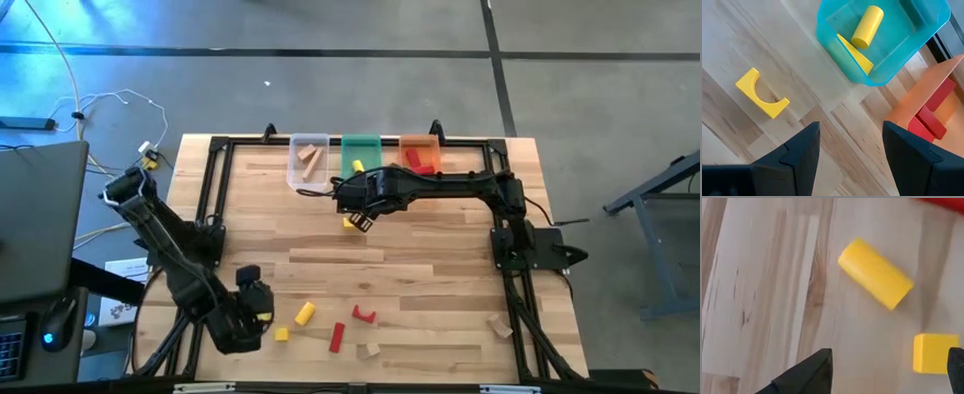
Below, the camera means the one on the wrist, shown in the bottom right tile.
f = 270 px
Query: i need the depth for the yellow cube @ <936, 353>
Answer in centimeters. Reply in plain English.
Result: About 19.3 centimeters from the camera.
Query: Find the distance between the spot at <791, 309> and the yellow cube @ <936, 353>. Answer in centimeters. Reply in plain English.
Result: Around 12.6 centimeters, point to point.
Query: What is the true 3D distance from the spot at <880, 265> to the spot at <869, 363>? Answer in centimeters. Reply in plain English.
Result: Best guess: 8.3 centimeters.
Query: Find the depth of the spot at <868, 200>. Answer in centimeters. Reply in plain English.
Result: The depth is 25.5 centimeters.
Query: Nearer to camera: the spot at <880, 265>, or the spot at <873, 205>? Reply in plain English.
Result: The spot at <880, 265>, I think.
